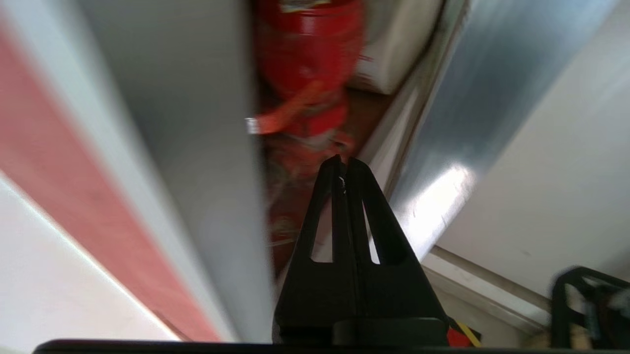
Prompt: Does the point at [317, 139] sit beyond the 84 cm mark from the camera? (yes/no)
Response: No

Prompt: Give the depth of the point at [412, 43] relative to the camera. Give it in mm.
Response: 482 mm

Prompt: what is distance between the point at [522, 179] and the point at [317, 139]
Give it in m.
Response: 0.850 m

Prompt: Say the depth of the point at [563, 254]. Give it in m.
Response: 1.057 m

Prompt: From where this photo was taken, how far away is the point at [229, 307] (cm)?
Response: 17.0 cm

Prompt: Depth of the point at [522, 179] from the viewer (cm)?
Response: 94.3 cm

